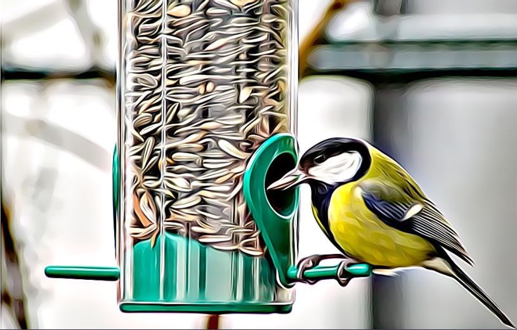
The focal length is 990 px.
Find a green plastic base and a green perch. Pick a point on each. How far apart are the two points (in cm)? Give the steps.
Green plastic base: pixel (207, 308), depth: about 46.1 cm
Green perch: pixel (116, 271), depth: about 47.4 cm
Difference across the image: about 4.7 cm
Depth difference = 47.4 - 46.1 = 1.3 cm
Straight-line distance = sqrt(difference across the image^2 + depth difference^2) = sqrt(4.7^2 + 1.3^2) = 4.9 cm
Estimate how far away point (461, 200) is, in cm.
56.2
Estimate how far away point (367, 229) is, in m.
0.476
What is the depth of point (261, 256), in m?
0.470
